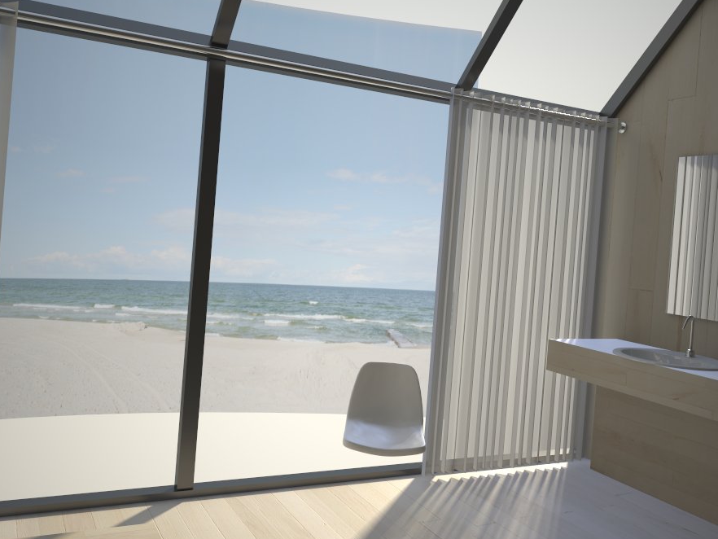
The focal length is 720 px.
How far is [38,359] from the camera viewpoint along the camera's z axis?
1265 centimetres

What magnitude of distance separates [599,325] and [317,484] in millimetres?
1930

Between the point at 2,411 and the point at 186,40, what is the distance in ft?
36.5

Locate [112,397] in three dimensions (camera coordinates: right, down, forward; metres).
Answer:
(-4.44, 2.31, 13.23)

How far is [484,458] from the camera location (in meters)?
4.04

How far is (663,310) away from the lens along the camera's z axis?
404 cm

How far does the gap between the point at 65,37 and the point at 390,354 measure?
8.34m

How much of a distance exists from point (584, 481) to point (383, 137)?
35.6ft

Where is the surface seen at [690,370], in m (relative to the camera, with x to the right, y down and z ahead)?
(1.55, 0.47, 3.36)

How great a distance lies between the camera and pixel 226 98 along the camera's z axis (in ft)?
44.3

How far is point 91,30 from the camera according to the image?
296 cm

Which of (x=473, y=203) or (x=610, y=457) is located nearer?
(x=473, y=203)

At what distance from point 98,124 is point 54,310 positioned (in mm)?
3339

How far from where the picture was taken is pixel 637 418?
158 inches

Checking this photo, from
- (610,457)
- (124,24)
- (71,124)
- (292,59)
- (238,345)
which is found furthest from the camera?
(238,345)

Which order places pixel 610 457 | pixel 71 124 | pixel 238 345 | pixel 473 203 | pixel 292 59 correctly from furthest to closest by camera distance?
pixel 238 345
pixel 71 124
pixel 610 457
pixel 473 203
pixel 292 59

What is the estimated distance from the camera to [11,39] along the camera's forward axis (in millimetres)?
2839

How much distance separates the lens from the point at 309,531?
10.4 ft

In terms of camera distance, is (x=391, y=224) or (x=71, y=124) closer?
(x=71, y=124)

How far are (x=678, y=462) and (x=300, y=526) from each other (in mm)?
1999

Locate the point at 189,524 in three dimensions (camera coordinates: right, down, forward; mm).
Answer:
(-722, 1084, 3141)

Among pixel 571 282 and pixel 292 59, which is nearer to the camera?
pixel 292 59

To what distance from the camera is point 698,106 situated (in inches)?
152
